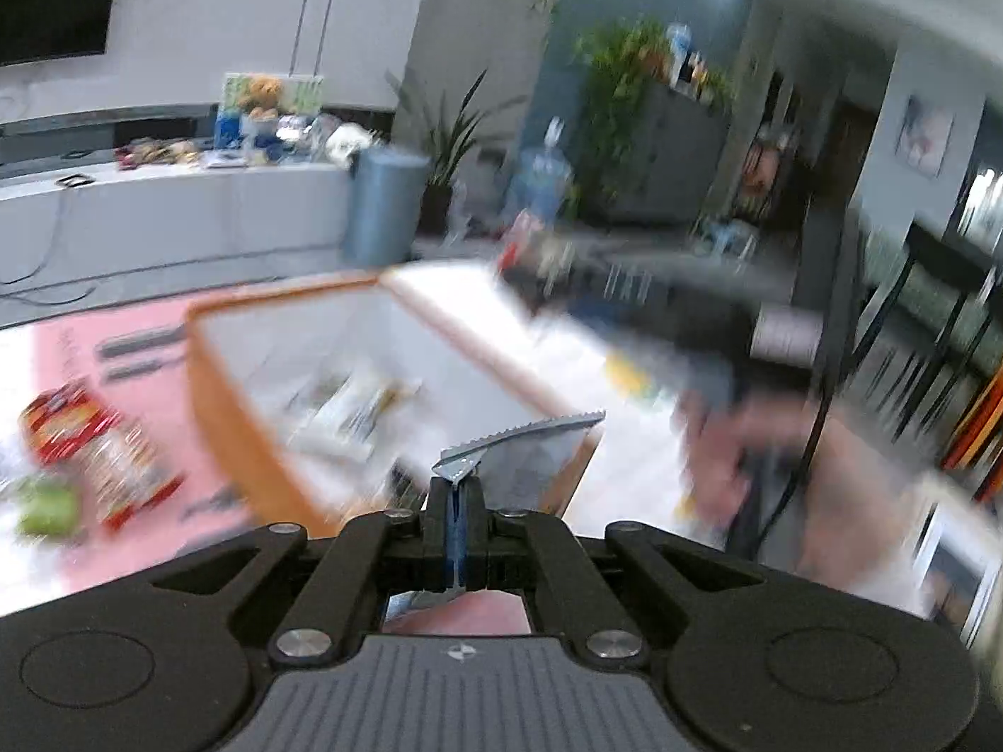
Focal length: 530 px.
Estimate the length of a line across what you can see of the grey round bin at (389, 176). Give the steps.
Actual span ≈ 23.6 cm
Opposite edges: (351, 203), (419, 212)
Span in pixels = √((419 − 351)² + (212 − 203)²) = 69 px
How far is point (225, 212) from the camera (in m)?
1.526
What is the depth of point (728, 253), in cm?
345.5
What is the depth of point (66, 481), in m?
0.314
